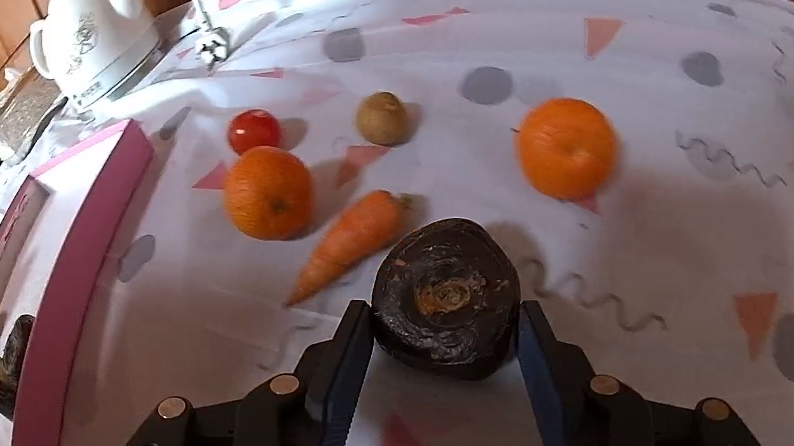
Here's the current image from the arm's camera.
> Report the longest visible dimension of the carrot at (372, 222).
[A] 2 in
[B] 1 in
A
> I need to know which is nearer the camera, the tomato at (255, 127) or the large dark fruit at (445, 288).
[A] the tomato
[B] the large dark fruit
B
> Where along the depth axis is the carrot at (372, 222), counting from the camera?
[A] 33 in
[B] 10 in
[C] 18 in
[D] 6 in
D
